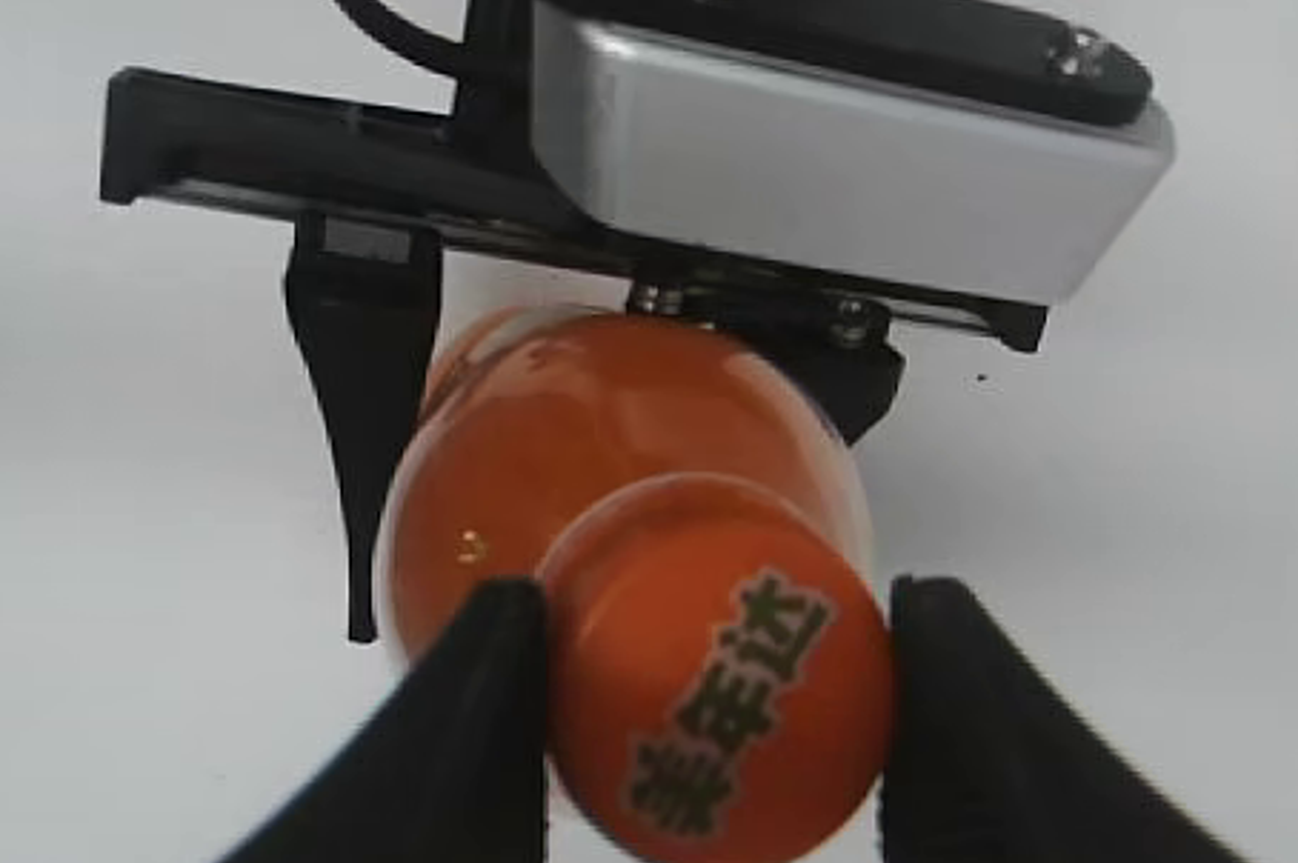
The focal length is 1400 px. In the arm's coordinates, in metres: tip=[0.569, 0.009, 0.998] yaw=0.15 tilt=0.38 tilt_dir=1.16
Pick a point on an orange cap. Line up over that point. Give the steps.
Orange cap: at (719, 644)
Spot straight below the gripper: (722, 687)
Error right in the picture ~ -0.003 m
Error up in the picture ~ 0.008 m
Picture right, in the arm's axes = (cos(yaw), sin(yaw)) = (cos(0.15), sin(0.15)) = (0.989, 0.149)
Picture up, in the arm's axes = (-sin(yaw), cos(yaw)) = (-0.149, 0.989)
Move = error right * picture right + error up * picture up = -0.003 * (0.989, 0.149) + 0.008 * (-0.149, 0.989) = (-0.004, 0.007) m
Goal = tip + move = (0.569, 0.009) + (-0.004, 0.007) = (0.565, 0.016) m
Distance to move = sqrt((-0.004)**2 + 0.007**2) = 0.008 m
Already lined up (within 0.02 m)? 0.008 < 0.02, so yes
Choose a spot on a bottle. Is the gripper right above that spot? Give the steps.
Bottle: at (624, 458)
Spot straight below the gripper: (722, 687)
Error right in the picture ~ -0.004 m
Error up in the picture ~ 0.016 m
Picture right, in the arm's axes = (cos(yaw), sin(yaw)) = (cos(0.15), sin(0.15)) = (0.989, 0.149)
Picture up, in the arm's axes = (-sin(yaw), cos(yaw)) = (-0.149, 0.989)
Move = error right * picture right + error up * picture up = -0.004 * (0.989, 0.149) + 0.016 * (-0.149, 0.989) = (-0.006, 0.015) m
Goal = tip + move = (0.569, 0.009) + (-0.006, 0.015) = (0.563, 0.024) m
Distance to move = sqrt((-0.006)**2 + 0.015**2) = 0.016 m
Lined up (within 0.02 m)? 0.016 < 0.02, so yes
